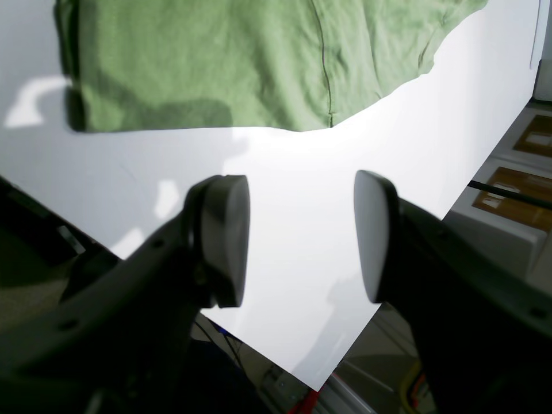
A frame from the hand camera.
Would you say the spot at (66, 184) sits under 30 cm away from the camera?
yes
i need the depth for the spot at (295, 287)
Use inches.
14.9 in
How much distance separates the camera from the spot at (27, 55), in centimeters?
15.1 cm
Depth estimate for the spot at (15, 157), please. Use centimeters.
16.3 cm
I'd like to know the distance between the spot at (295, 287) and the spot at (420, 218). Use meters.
0.311 m
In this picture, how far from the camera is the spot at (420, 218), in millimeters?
83 mm
